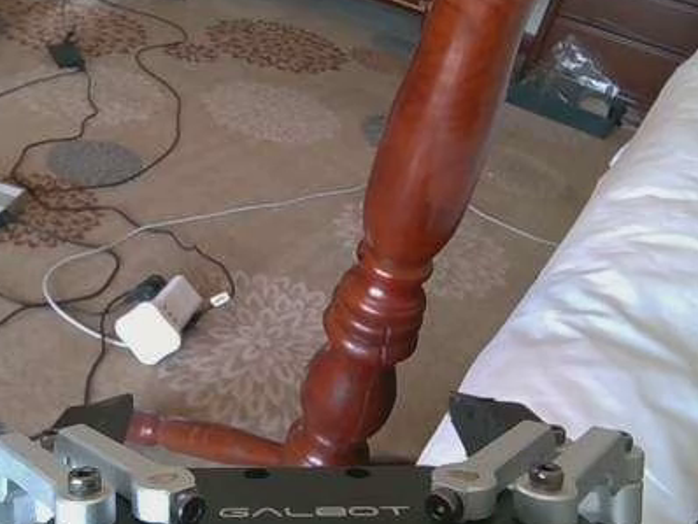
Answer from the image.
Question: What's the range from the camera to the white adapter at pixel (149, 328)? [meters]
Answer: 1.22 meters

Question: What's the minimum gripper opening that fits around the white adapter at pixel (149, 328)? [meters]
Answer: 0.09 meters

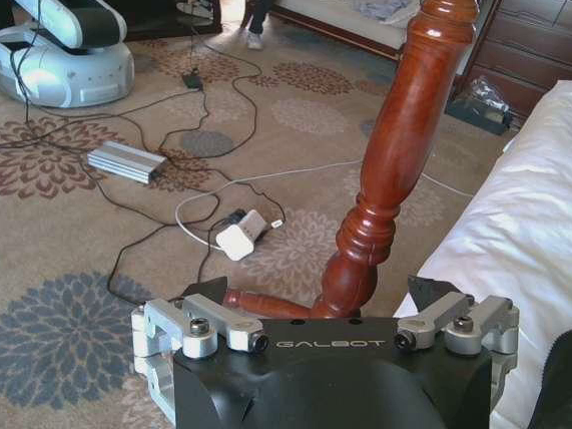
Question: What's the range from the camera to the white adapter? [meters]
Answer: 1.21 meters

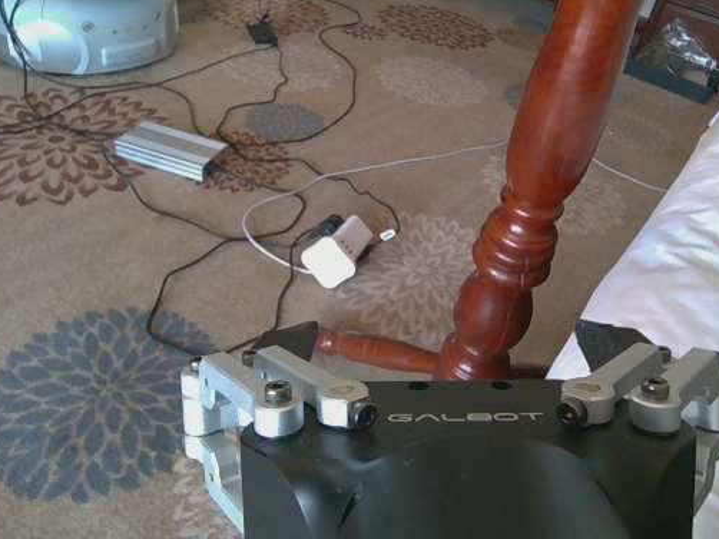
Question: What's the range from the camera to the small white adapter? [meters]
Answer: 1.21 meters

